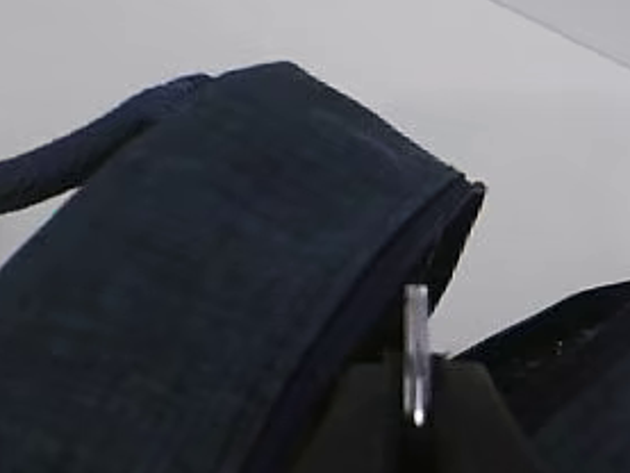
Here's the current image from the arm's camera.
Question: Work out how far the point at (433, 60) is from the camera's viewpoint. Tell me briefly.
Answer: From the lens, the point at (433, 60) is about 19.9 in away.

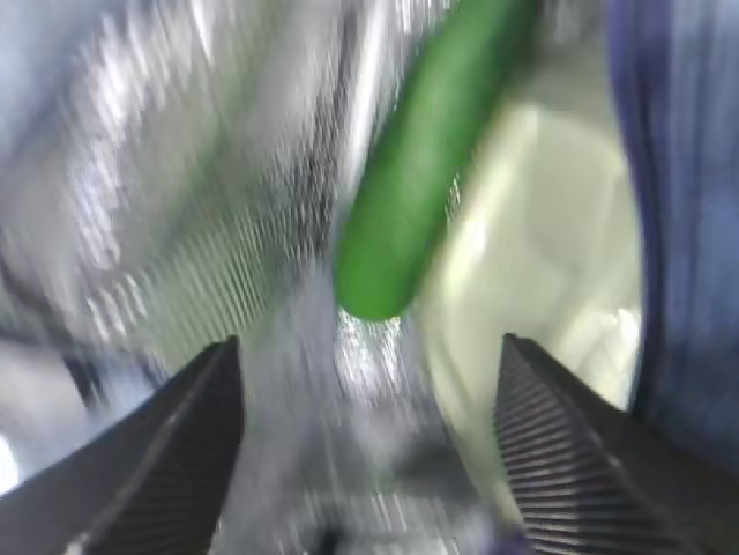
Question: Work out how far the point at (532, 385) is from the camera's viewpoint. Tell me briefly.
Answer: From the lens, the point at (532, 385) is about 3.9 in away.

